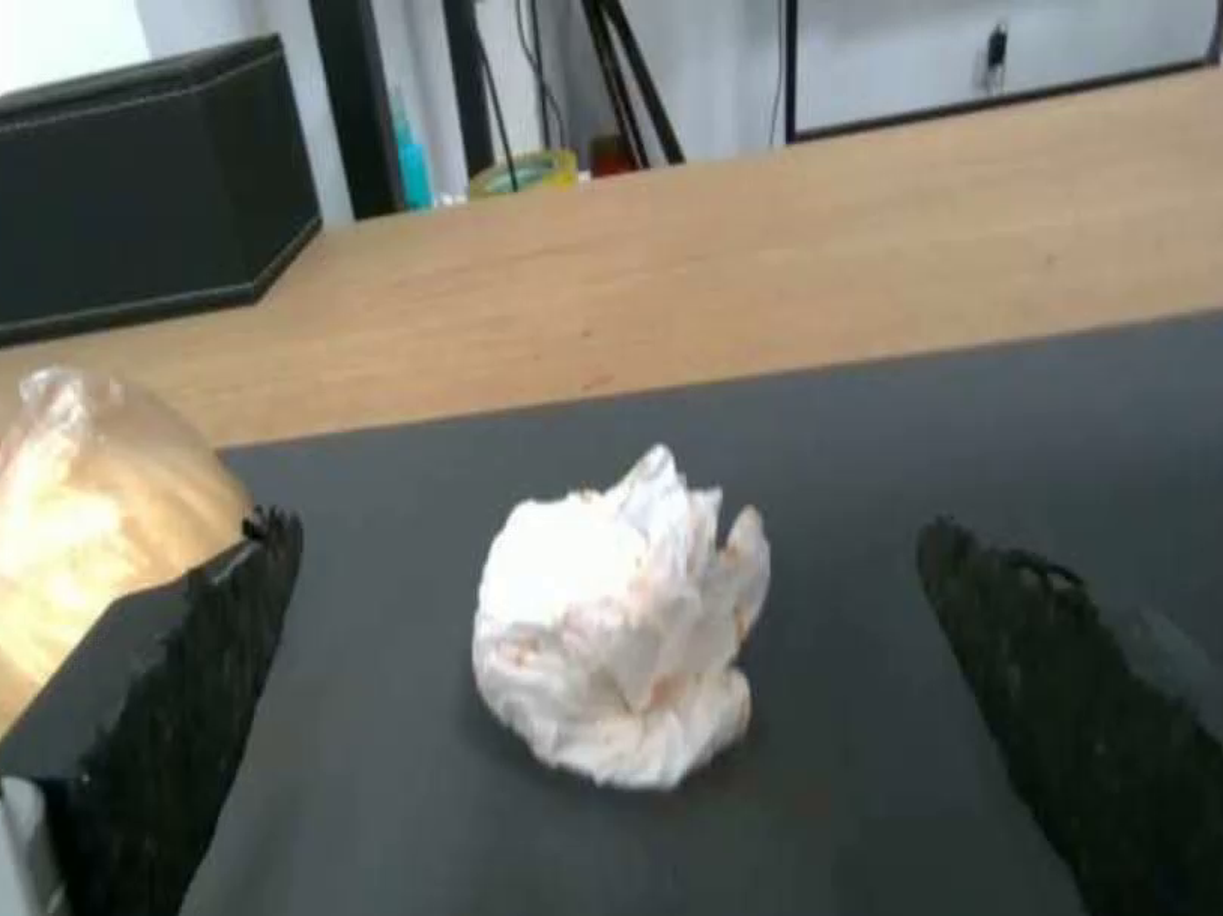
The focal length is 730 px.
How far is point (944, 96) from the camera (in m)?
2.362
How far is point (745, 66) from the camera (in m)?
2.387
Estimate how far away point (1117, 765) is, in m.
0.082
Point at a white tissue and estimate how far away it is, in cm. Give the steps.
Position in the image: (615, 617)
Edge pixels: (479, 594), (747, 631)
Size in pixels = √((747 − 479)² + (631 − 594)²) = 271 px
True size ≈ 5.7 cm
Depth = focal length × true size ÷ size in pixels = 730 × 5.7 ÷ 271 = 15.4 cm
